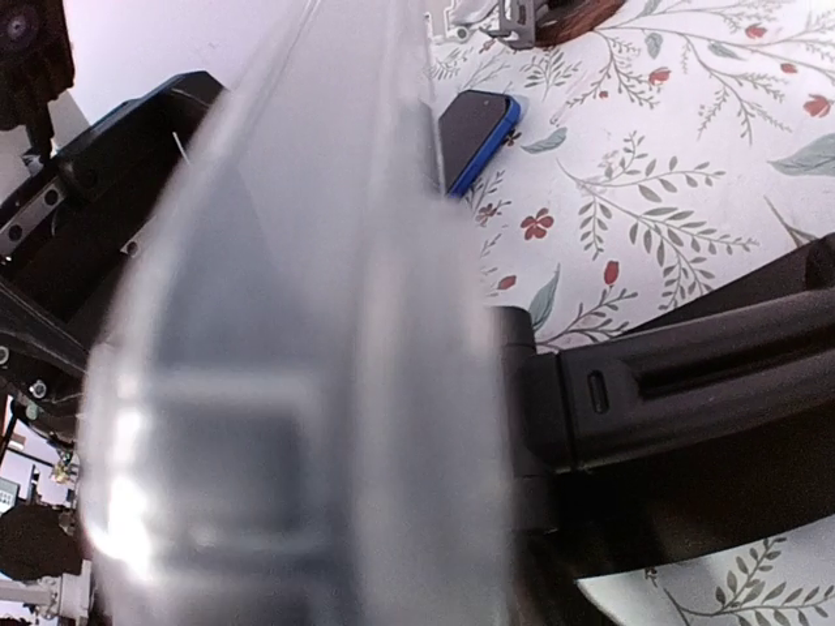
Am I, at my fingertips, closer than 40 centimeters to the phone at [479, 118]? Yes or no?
yes

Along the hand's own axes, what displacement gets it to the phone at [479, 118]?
right: 3.4 centimeters, then up: 8.6 centimeters, then forward: 20.1 centimeters

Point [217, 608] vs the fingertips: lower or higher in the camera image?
lower

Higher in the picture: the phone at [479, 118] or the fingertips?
the phone at [479, 118]

